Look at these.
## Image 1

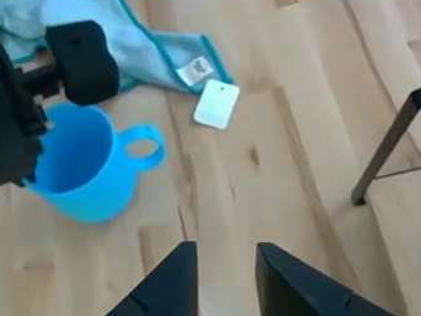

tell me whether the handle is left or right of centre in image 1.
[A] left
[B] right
[A] left
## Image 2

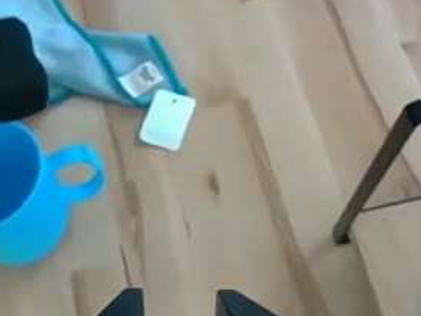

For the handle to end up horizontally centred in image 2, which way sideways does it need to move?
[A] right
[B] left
[A] right
